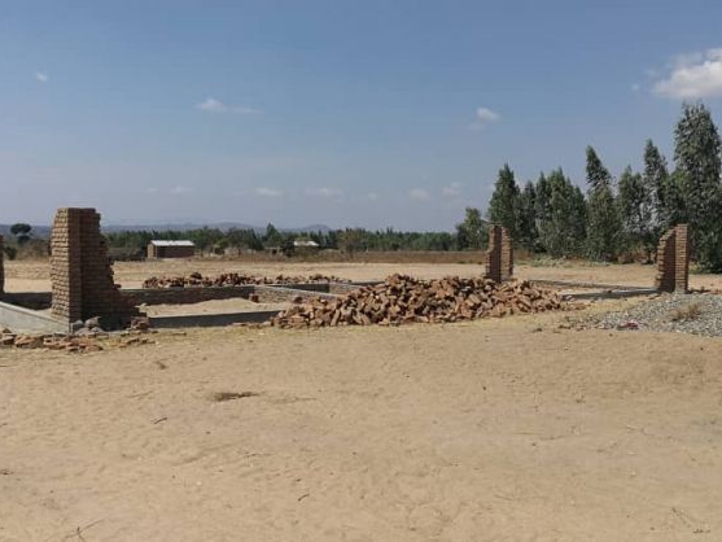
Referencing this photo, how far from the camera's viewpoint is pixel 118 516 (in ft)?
15.0

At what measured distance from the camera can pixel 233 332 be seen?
39.3 ft

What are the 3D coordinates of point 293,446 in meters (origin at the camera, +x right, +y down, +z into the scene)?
(-0.53, 1.39, 6.10)

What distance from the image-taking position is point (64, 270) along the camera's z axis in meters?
12.0

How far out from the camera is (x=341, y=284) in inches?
785

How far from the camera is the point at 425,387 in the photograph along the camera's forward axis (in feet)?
27.2

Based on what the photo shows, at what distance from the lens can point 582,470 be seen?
570 cm

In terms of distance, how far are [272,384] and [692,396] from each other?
14.4 feet

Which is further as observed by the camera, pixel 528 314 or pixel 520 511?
pixel 528 314

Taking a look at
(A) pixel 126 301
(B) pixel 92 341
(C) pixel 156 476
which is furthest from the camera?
(A) pixel 126 301

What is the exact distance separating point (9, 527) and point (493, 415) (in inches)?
169

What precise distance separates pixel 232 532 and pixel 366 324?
8.58 metres

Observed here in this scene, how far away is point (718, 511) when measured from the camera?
16.0 feet

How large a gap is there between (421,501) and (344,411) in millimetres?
2361

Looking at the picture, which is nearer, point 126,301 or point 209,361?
point 209,361

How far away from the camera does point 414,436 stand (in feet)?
21.2

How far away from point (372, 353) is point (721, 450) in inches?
182

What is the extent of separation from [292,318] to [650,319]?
565 centimetres

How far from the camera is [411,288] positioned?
46.5 ft

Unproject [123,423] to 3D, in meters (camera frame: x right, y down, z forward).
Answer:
(-2.04, 1.31, 6.65)

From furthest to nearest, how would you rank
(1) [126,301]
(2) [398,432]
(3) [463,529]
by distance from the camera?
(1) [126,301], (2) [398,432], (3) [463,529]

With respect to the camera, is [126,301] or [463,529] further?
[126,301]

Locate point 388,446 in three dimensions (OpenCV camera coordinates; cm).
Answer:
(22, 141, 616)
